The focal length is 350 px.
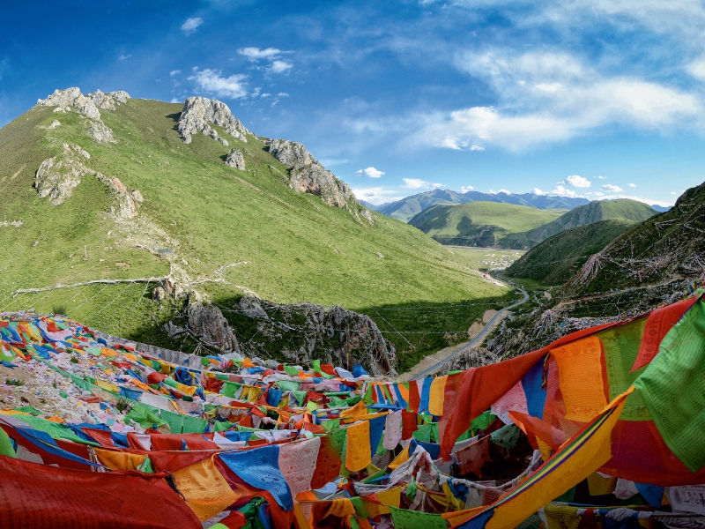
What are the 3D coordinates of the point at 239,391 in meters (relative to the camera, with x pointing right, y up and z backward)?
(-4.34, -4.85, -13.45)

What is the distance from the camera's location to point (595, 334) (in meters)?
4.29

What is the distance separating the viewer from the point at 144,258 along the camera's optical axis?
3384 centimetres

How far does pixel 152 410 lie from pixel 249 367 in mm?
9351

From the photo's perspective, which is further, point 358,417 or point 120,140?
point 120,140

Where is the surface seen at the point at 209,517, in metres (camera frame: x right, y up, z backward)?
(-1.60, -2.83, -3.92)

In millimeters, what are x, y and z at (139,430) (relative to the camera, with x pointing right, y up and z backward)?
(-4474, -3492, -7379)

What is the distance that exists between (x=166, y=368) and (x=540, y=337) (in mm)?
18486

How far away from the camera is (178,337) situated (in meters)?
25.0

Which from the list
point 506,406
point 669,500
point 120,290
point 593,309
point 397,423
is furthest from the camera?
point 120,290

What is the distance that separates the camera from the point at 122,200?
153 ft

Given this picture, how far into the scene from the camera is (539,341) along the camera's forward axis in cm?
1872

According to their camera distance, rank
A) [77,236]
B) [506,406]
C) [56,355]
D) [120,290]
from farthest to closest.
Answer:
1. [77,236]
2. [120,290]
3. [56,355]
4. [506,406]

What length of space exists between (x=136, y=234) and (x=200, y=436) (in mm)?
40916

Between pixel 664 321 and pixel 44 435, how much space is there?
710cm

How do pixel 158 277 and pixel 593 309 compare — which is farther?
pixel 158 277

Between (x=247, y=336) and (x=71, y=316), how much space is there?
13516mm

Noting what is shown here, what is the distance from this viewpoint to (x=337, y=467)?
19.2ft

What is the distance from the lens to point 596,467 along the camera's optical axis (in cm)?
303

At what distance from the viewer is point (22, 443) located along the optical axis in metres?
3.68

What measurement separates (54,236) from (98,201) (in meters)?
7.36

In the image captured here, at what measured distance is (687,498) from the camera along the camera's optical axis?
310 cm
